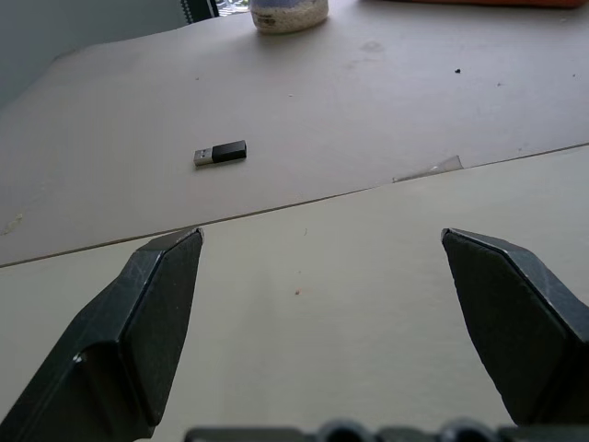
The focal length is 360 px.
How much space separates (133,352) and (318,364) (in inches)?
3.07

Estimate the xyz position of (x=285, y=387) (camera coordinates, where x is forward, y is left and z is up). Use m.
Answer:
(0.121, 0.003, -0.055)

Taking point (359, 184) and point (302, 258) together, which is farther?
point (359, 184)

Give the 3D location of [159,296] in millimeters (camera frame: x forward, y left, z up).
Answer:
(71, 26, -15)

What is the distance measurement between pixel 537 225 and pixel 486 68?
0.521ft

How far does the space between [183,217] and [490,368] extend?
0.159 m

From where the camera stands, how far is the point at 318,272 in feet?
0.504

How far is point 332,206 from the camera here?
0.181 metres

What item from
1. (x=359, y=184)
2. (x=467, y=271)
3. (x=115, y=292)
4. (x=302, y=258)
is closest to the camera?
(x=115, y=292)

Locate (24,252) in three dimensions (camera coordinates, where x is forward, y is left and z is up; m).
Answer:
(0.198, 0.147, -0.017)

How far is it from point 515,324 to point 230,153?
0.623 feet

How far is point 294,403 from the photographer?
116 mm

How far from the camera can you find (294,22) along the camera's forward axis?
0.388 m

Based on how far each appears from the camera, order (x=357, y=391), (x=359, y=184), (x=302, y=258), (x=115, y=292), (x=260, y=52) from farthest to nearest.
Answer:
(x=260, y=52), (x=359, y=184), (x=302, y=258), (x=357, y=391), (x=115, y=292)

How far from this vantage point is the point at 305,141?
231 mm

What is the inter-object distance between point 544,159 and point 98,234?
0.233m

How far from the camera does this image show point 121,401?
0.207 feet

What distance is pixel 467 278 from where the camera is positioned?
3.53 inches

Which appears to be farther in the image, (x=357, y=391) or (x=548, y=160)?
(x=548, y=160)

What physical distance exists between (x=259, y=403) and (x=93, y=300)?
0.073 metres

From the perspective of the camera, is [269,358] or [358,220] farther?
[358,220]

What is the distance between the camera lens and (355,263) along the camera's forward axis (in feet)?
0.503

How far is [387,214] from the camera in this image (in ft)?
0.559
